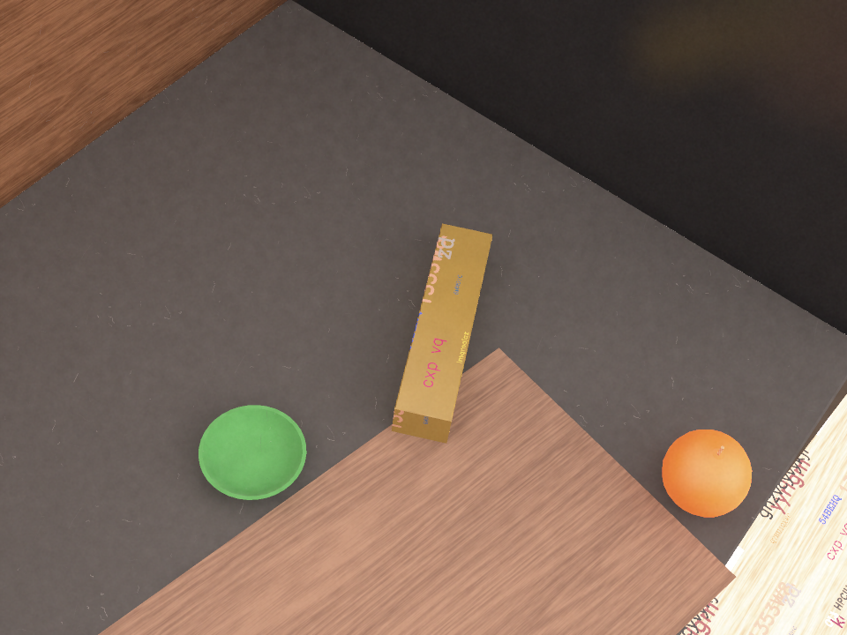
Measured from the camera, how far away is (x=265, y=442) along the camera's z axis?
0.888 m

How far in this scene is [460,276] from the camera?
3.137ft

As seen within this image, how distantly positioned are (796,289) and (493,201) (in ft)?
0.925

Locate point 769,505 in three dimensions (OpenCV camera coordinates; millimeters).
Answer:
(582, 316, 1921)

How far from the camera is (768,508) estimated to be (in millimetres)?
1918

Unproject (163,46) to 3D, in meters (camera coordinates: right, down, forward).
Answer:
(-0.245, -0.256, 1.078)

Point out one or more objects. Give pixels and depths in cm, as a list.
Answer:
- bowl (252, 452): 88.2 cm

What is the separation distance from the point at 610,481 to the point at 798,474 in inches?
46.46

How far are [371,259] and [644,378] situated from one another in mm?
257

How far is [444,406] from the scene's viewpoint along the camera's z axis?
88.3cm

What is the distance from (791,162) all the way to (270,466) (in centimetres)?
48.4

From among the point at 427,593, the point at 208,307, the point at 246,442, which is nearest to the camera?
the point at 427,593

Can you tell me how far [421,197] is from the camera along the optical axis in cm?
105.2

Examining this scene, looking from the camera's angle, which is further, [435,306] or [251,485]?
[435,306]

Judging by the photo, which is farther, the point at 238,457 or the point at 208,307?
the point at 208,307

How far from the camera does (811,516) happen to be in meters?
1.916

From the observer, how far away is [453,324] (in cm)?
92.8

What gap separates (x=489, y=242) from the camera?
980mm
